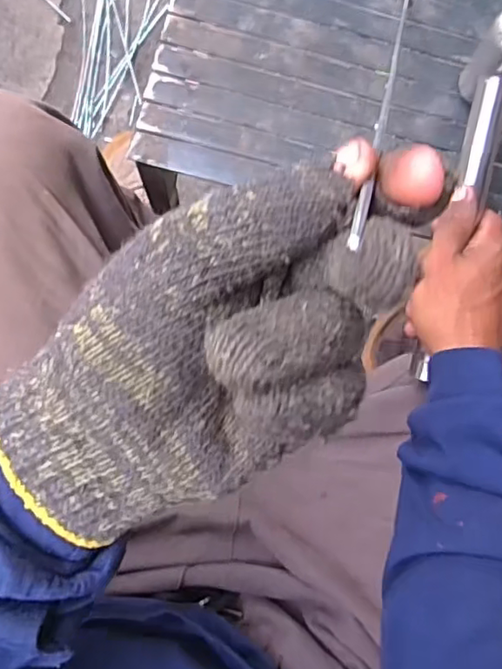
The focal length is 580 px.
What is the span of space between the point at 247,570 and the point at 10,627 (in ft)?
0.726

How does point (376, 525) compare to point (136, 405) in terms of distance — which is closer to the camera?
point (136, 405)

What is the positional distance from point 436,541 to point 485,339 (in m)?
0.124

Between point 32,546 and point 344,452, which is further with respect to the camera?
point 344,452

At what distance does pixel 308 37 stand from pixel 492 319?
27.3 cm

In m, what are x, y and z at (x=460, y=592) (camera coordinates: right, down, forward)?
(0.114, 0.139, 0.331)

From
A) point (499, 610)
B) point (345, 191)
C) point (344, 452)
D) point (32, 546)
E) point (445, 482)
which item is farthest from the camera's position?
point (344, 452)

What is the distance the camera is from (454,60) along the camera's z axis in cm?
47.0

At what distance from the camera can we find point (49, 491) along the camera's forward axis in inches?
7.37

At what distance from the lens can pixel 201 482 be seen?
0.621 ft

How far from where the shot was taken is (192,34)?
0.450 meters

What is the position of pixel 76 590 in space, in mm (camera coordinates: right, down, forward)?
(-58, 85, 203)

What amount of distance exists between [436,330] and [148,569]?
239 mm

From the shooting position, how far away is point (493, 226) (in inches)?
15.85

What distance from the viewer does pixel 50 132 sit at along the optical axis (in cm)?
35.5

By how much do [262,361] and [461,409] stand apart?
0.237m

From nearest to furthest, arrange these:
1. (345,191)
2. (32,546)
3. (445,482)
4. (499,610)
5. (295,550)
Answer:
(345,191), (32,546), (499,610), (445,482), (295,550)

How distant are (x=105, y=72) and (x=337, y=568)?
750 mm

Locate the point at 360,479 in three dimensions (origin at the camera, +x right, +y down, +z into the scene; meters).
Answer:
(0.078, 0.102, 0.424)

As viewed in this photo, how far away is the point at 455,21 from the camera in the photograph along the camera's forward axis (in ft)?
1.536

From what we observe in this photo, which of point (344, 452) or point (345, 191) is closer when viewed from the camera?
point (345, 191)

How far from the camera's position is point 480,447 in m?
0.343

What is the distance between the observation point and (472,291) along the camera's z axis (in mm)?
373
